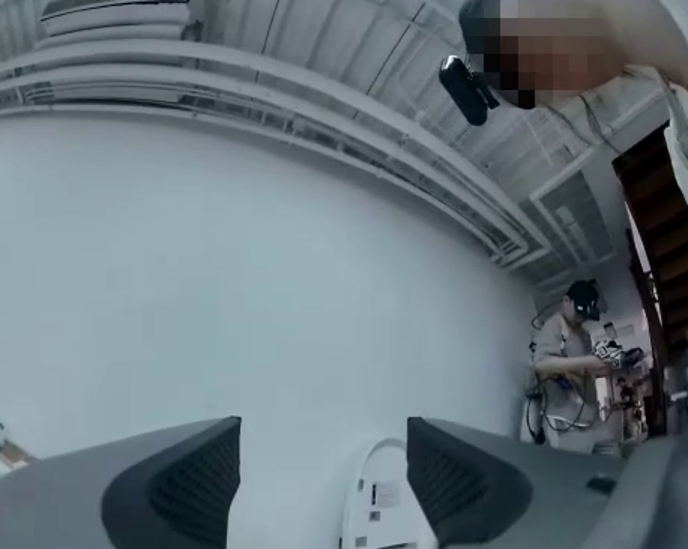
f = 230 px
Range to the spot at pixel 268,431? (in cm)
~65.1 cm
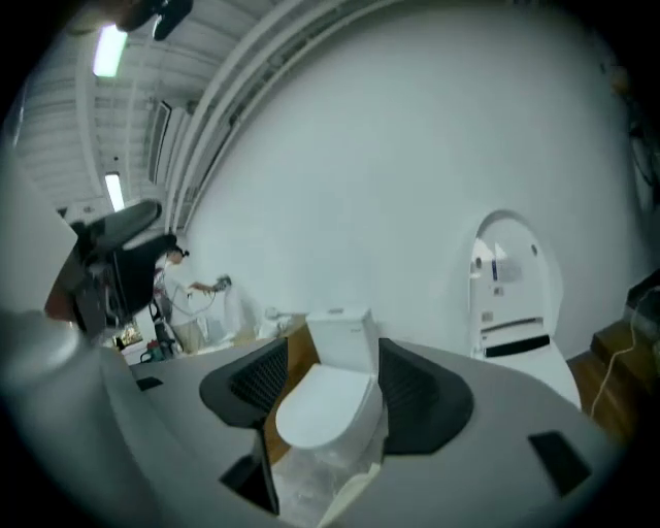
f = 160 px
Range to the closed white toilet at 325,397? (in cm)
~57.3 cm
